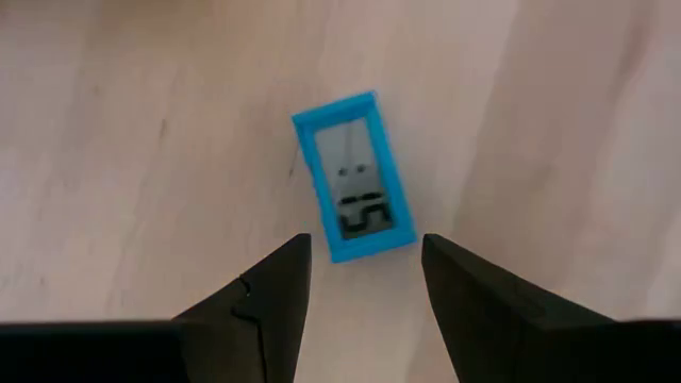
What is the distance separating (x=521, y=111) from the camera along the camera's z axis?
14.5 cm

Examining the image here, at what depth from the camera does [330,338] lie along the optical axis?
14.7 centimetres

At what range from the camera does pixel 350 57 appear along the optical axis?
151 millimetres

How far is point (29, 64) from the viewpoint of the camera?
0.162m

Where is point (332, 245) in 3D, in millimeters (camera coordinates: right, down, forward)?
(-3, 22, 137)

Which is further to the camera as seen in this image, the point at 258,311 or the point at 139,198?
the point at 139,198

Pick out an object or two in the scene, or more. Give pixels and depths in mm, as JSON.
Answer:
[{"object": "little blue clock", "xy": [353, 192], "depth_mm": 139}, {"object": "wooden table", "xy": [129, 160], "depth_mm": 157}]

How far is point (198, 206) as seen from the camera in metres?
0.154

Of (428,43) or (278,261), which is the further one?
(428,43)

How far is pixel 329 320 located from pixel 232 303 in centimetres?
9.3

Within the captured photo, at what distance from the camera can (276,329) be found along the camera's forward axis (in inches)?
2.64

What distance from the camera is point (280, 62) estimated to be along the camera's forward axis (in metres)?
0.153

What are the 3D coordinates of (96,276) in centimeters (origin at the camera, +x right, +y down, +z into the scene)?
(-11.0, 4.0, 15.6)

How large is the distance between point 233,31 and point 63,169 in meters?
0.102

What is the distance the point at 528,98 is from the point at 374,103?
67 millimetres

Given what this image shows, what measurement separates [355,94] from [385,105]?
0.014m

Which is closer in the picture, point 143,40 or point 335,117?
point 335,117

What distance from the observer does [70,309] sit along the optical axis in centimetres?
15.6
